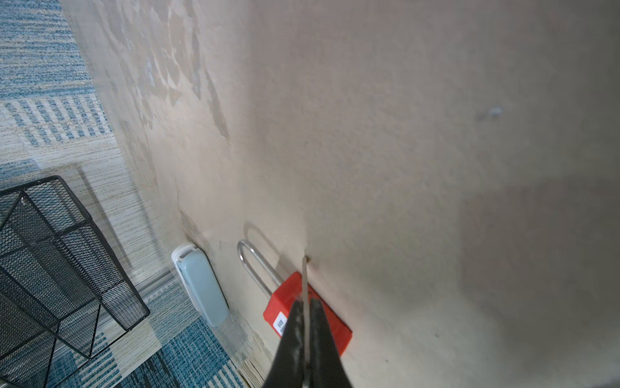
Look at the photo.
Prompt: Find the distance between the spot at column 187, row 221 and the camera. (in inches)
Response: approximately 10.3 inches

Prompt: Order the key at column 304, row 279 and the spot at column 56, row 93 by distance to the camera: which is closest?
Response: the key at column 304, row 279

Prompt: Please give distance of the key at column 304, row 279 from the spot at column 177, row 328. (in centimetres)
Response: approximately 67.1 centimetres

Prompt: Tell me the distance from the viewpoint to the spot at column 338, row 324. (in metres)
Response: approximately 0.117 metres

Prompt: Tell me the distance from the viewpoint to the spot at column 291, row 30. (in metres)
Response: approximately 0.072 metres

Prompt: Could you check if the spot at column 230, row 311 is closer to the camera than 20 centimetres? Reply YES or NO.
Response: NO

